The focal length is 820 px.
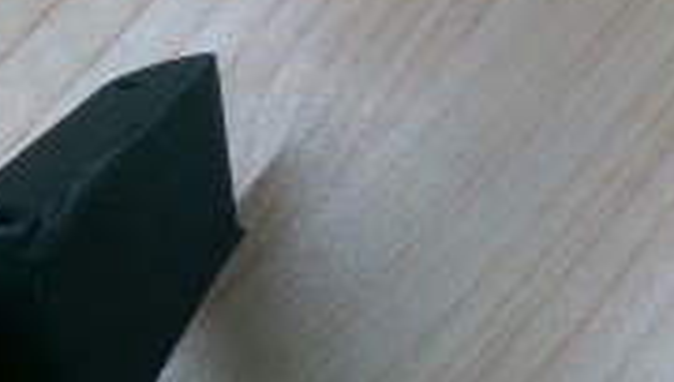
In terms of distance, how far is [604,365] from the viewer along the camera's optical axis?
0.094 meters

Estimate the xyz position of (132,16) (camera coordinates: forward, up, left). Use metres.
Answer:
(0.121, 0.025, 0.028)

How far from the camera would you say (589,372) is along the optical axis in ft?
0.309

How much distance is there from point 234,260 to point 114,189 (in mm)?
34

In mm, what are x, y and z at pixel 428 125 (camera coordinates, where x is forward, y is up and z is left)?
(108, 9, -12)

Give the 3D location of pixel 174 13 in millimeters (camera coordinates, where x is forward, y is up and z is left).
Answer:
(120, 25, 23)

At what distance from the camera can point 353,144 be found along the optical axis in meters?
0.109

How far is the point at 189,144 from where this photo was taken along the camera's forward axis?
8.6cm

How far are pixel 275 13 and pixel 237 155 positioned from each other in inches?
0.85

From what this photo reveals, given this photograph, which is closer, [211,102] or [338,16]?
[211,102]

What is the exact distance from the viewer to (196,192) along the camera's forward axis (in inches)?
3.45

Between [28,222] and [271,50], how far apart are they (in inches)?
2.16

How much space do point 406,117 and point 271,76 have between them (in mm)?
20

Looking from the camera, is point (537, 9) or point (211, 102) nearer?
point (211, 102)

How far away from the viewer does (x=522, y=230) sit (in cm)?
10.1

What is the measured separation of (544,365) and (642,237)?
0.020 m

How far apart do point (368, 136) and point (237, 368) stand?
0.032m

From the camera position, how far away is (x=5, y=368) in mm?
71

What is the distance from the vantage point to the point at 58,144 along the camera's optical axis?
7.8cm

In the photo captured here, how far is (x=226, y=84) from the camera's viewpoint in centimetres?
11.5
